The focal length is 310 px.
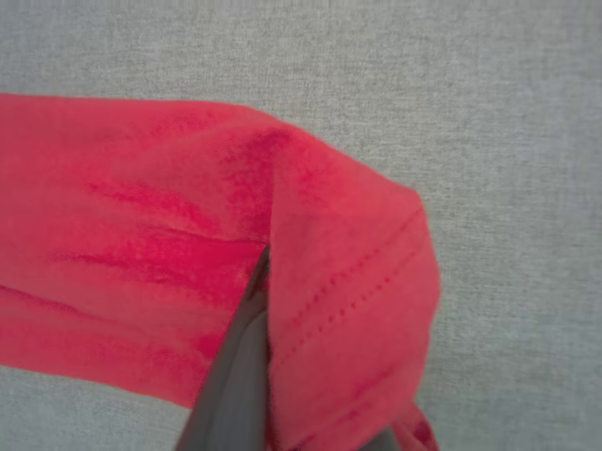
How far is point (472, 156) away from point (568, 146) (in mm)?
35

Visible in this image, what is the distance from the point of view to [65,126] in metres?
0.13

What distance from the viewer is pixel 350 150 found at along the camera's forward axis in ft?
0.42

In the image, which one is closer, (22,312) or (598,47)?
(598,47)

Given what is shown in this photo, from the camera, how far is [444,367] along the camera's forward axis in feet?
0.41

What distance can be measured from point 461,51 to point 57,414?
0.833 ft

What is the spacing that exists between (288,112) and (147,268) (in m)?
0.09

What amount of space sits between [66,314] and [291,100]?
149mm

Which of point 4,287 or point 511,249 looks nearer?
point 511,249

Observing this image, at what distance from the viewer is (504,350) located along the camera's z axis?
124 millimetres

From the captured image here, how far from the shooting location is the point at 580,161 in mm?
121

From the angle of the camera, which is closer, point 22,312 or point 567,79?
point 567,79

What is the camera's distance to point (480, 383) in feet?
0.41

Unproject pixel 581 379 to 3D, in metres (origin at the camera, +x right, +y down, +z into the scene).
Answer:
(0.106, 0.059, 0.121)

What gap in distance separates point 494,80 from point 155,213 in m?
0.15

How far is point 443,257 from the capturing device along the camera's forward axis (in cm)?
12.5

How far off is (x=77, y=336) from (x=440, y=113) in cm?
19.2

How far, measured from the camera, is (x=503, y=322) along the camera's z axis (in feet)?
0.41

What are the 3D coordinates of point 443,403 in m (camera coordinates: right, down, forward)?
(0.056, 0.071, 0.126)

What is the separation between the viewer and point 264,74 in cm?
13.0

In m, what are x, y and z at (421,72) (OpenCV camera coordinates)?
(0.048, -0.061, 0.126)
